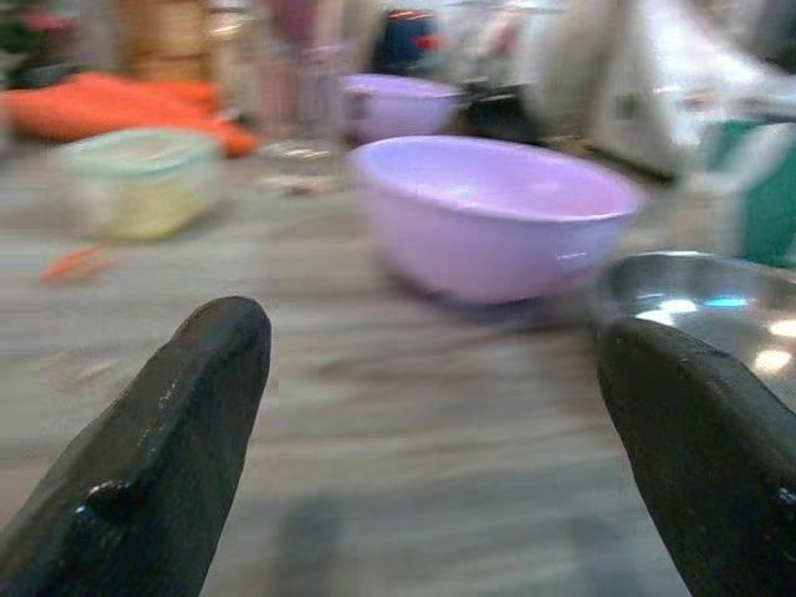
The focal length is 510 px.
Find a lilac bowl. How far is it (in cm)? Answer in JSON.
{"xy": [485, 223], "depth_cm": 20.4}
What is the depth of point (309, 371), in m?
0.20
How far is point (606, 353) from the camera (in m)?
0.10
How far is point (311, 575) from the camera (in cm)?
12.5
